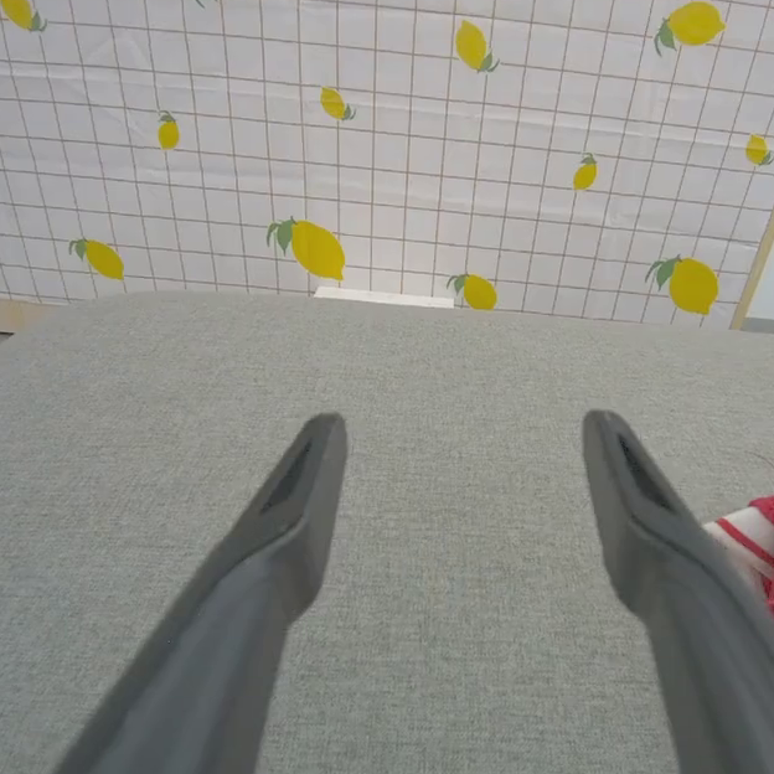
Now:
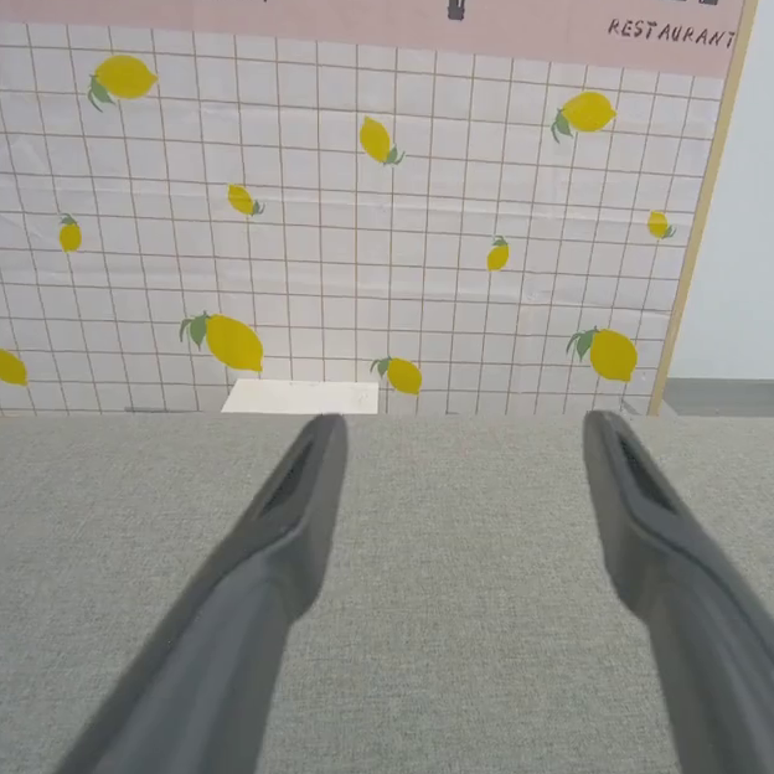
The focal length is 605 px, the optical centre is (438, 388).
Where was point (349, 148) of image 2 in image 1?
[444, 53]
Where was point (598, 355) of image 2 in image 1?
[677, 285]
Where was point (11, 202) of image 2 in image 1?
[114, 98]
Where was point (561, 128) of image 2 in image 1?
[664, 40]
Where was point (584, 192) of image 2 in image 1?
[682, 111]
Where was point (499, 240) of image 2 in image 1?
[588, 157]
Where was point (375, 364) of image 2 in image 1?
[452, 279]
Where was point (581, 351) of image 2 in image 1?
[660, 280]
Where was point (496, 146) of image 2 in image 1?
[595, 57]
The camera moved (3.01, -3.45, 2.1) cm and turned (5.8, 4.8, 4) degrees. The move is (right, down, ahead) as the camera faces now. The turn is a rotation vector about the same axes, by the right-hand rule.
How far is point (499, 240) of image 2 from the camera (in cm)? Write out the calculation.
In image 1: (588, 157)
Lens distortion: small
Without the rotation = (588, 157) rotated by (-5.8, -4.8, -4) degrees = (518, 220)
Disparity in y = 220 - 240 = -20 px
Pixels from centre = 220 - 388 = -168 px
Depth = (focal length · move down - pixels from centre · move ahead) / disparity = (605 · (-3.45) - (-168) · 2.1) / (-20) = (-2087.25 - (-352.8)) / (-20) = -1734.45 / (-20) = 86.7 cm
